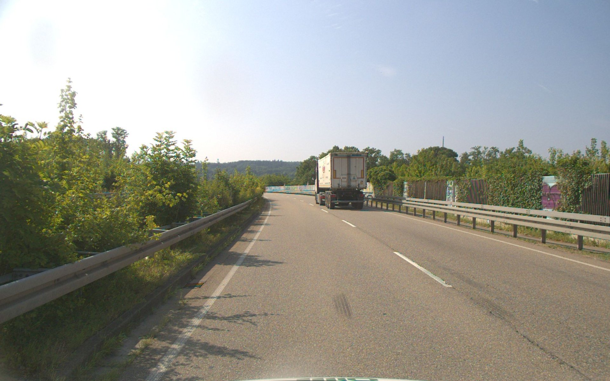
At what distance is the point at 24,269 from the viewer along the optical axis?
5.07m

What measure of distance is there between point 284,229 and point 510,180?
11.8 meters

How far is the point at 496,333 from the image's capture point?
555 cm

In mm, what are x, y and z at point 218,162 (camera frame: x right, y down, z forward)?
(-4040, -1042, 22603)

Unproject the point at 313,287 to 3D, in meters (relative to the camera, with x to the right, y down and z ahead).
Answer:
(0.05, 1.49, 8.03)

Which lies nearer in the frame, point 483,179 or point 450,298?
point 450,298

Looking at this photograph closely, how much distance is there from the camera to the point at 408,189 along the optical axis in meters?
43.6

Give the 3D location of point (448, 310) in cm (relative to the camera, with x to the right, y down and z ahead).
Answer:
(177, 150, 654)

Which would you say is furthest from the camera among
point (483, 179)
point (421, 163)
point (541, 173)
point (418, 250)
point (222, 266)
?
point (421, 163)

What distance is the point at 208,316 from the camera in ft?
20.3

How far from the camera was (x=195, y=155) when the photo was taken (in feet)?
39.8

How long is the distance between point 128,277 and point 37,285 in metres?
2.97

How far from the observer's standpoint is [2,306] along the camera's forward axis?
160 inches

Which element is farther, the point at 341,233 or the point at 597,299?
the point at 341,233

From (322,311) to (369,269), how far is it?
144 inches

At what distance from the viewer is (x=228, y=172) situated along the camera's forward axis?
26.3m

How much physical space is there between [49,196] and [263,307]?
294 cm

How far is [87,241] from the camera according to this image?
23.1 feet

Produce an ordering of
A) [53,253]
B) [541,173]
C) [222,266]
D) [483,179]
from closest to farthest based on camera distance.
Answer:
[53,253] < [222,266] < [541,173] < [483,179]

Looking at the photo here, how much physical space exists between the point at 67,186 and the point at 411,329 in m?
3.96

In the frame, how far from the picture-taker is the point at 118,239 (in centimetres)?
675

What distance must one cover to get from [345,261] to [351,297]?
11.1ft
